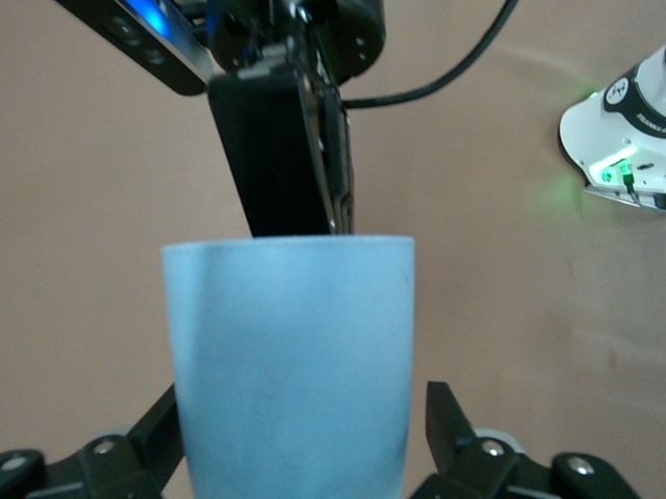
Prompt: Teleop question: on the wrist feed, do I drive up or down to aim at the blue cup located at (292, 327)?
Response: up

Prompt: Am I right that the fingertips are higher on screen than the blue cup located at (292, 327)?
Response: no

